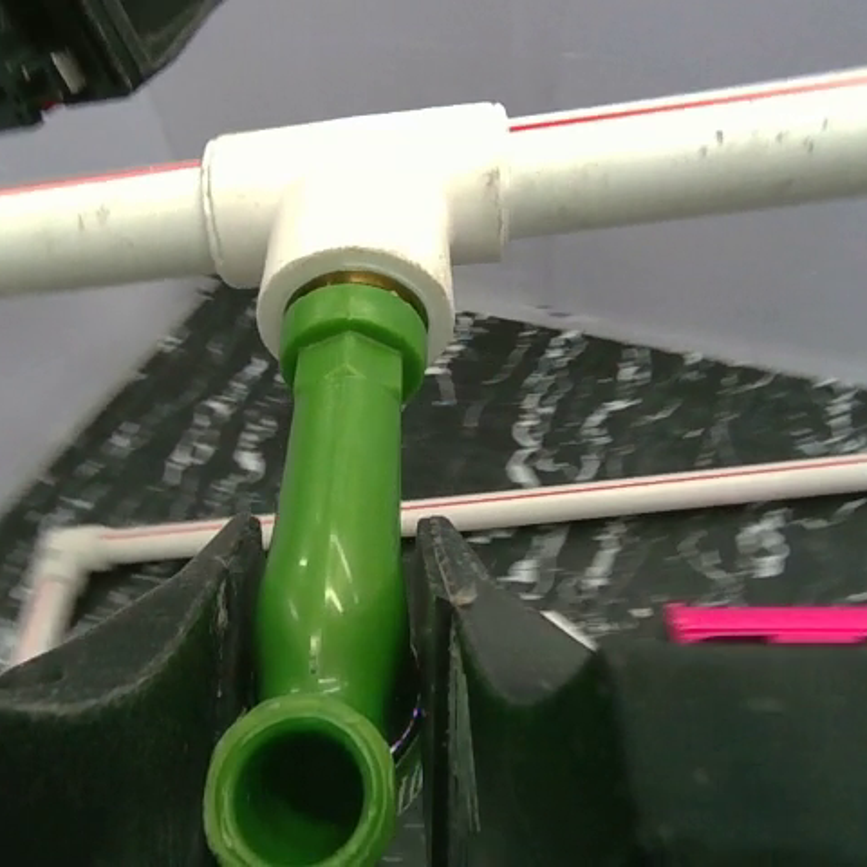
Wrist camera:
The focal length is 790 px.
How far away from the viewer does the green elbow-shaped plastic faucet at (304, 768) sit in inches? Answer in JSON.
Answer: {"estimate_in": 4.0}
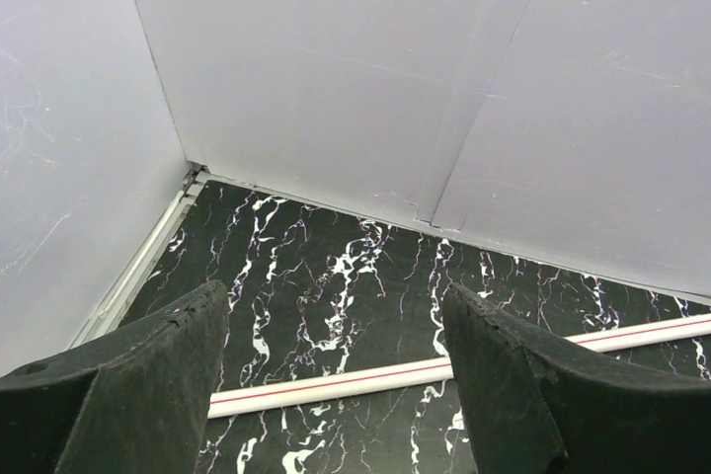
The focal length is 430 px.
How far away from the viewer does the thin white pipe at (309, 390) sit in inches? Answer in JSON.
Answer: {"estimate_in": 18.4}
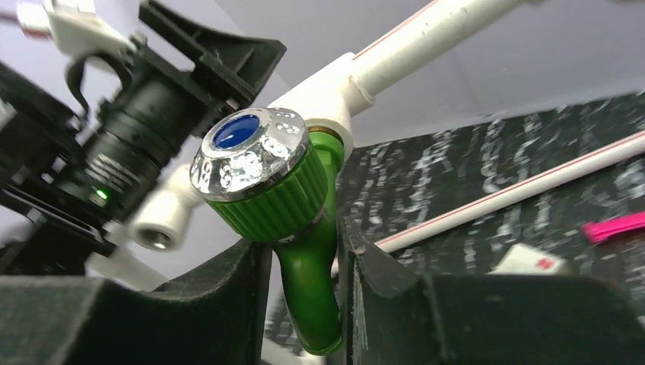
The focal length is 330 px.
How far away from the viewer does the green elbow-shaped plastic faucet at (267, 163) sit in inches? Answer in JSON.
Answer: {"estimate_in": 3.5}
